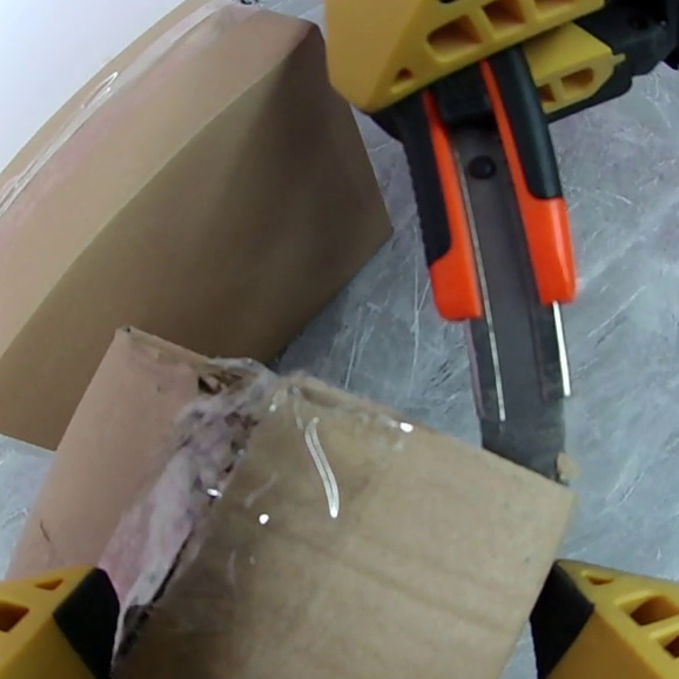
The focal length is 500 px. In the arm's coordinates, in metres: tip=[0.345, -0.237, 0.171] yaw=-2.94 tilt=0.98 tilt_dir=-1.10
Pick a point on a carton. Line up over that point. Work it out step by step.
Carton: at (374, 550)
Going straight down, the gripper lands at: (338, 595)
Gap right in the picture ≈ 0.010 m
Gap up in the picture ≈ 0.009 m
Picture right, in the arm's axes = (cos(yaw), sin(yaw)) = (cos(-2.94), sin(-2.94)) = (-0.980, -0.200)
Picture up, in the arm's axes = (-sin(yaw), cos(yaw)) = (0.200, -0.980)
Move = gap right × picture right + gap up × picture up = 0.010 × (-0.980, -0.200) + 0.009 × (0.200, -0.980) = (-0.008, -0.011) m
New position = tip + move = (0.345, -0.237) + (-0.008, -0.011) = (0.337, -0.248) m
Distance to move = √((-0.008)² + (-0.011)²) = 0.014 m
Lined up before moving (within 0.02 m)? 0.014 < 0.02, so yes
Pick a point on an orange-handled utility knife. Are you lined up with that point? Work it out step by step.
Orange-handled utility knife: at (502, 243)
Going straight down, the gripper lands at: (338, 595)
Gap right in the picture ≈ 0.041 m
Gap up in the picture ≈ 0.065 m
Picture right, in the arm's axes = (cos(yaw), sin(yaw)) = (cos(-2.94), sin(-2.94)) = (-0.980, -0.200)
Picture up, in the arm's axes = (-sin(yaw), cos(yaw)) = (0.200, -0.980)
Move = gap right × picture right + gap up × picture up = 0.041 × (-0.980, -0.200) + 0.065 × (0.200, -0.980) = (-0.027, -0.072) m
New position = tip + move = (0.345, -0.237) + (-0.027, -0.072) = (0.318, -0.309) m
Distance to move = √((-0.027)² + (-0.072)²) = 0.077 m
Lined up (within 0.02 m)? 0.077 ≥ 0.02, so no
